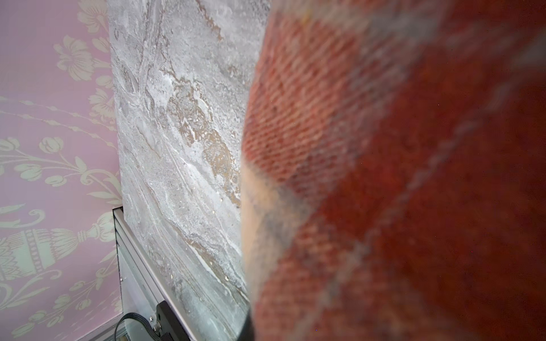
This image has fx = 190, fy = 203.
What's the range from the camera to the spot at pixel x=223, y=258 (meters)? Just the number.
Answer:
0.157
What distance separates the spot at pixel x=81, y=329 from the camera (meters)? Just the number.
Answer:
0.407
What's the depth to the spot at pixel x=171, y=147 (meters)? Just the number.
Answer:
0.185
